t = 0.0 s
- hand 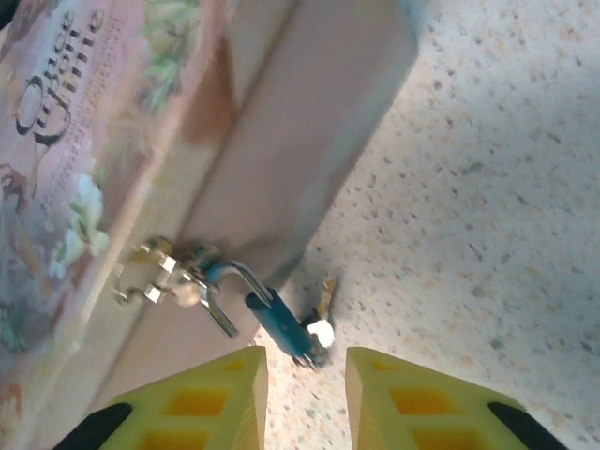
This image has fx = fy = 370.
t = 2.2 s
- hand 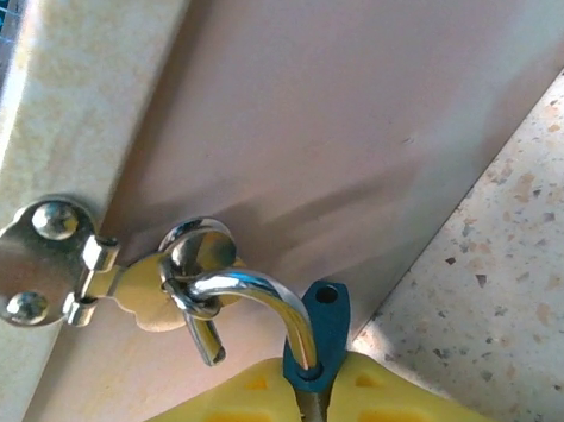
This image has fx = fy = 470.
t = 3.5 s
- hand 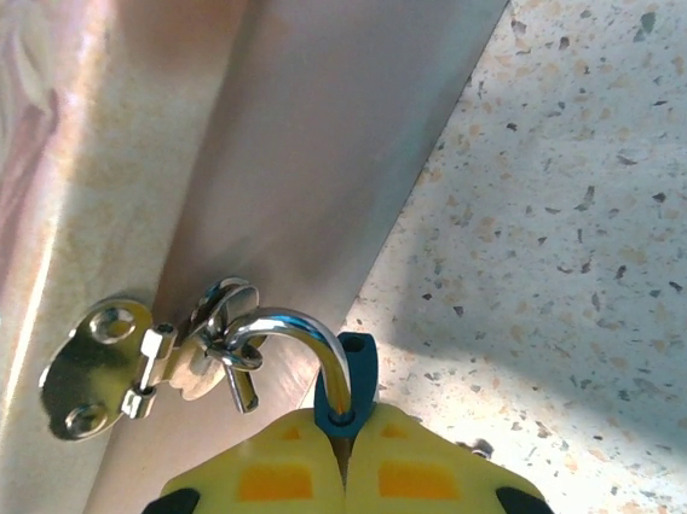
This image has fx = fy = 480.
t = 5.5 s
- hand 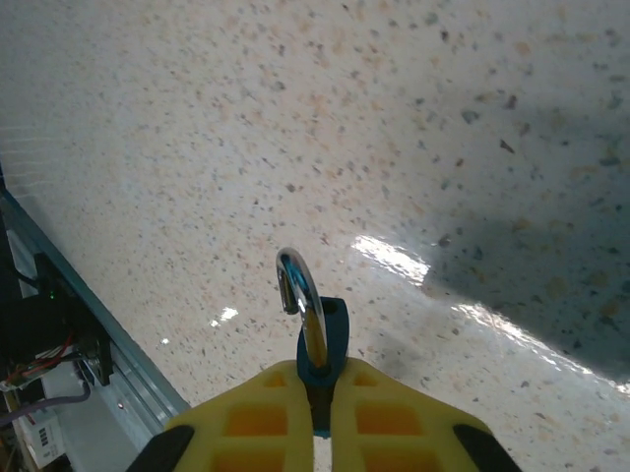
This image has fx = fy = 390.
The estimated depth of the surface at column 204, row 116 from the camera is 17.4 centimeters.
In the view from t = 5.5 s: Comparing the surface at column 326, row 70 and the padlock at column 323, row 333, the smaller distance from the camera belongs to the padlock at column 323, row 333.
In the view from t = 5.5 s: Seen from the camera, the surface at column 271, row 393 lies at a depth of 7.5 centimeters.
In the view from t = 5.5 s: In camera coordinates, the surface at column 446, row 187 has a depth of 10.5 centimeters.
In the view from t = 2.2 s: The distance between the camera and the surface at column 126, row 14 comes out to 5.9 centimeters.
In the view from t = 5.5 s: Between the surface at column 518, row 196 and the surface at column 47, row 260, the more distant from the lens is the surface at column 47, row 260.
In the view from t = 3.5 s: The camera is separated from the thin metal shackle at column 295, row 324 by 7.7 centimeters.
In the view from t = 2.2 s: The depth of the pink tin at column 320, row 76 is 7.5 centimeters.
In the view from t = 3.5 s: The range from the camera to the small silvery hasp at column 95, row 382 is 6.2 centimeters.
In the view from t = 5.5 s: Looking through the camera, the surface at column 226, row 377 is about 22.2 centimeters away.
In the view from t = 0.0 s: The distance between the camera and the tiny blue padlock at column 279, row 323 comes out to 13.8 centimeters.
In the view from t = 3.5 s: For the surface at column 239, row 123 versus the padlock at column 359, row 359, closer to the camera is the surface at column 239, row 123.
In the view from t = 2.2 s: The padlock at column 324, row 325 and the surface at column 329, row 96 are 4.3 centimeters apart.
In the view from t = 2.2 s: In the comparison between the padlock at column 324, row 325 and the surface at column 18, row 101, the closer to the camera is the surface at column 18, row 101.
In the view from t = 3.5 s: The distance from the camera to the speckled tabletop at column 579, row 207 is 10.0 centimeters.
